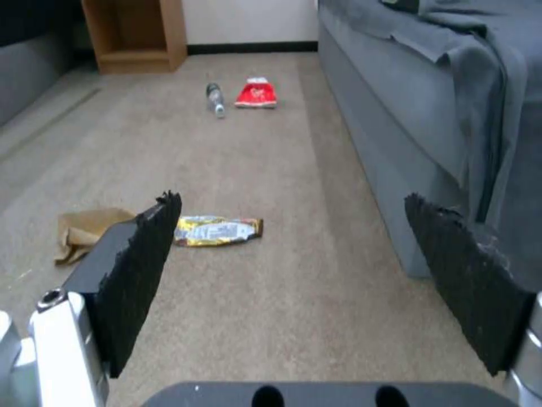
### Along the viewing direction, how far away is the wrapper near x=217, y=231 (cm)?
Around 56.7 cm

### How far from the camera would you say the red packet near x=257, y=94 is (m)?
Around 1.060 m

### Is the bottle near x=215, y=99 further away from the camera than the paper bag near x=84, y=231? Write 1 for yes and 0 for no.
1

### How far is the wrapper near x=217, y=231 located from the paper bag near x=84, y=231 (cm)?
Around 25.2 cm

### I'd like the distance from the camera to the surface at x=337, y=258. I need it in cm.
Around 52.6 cm

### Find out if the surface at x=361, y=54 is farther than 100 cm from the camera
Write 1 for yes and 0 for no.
0

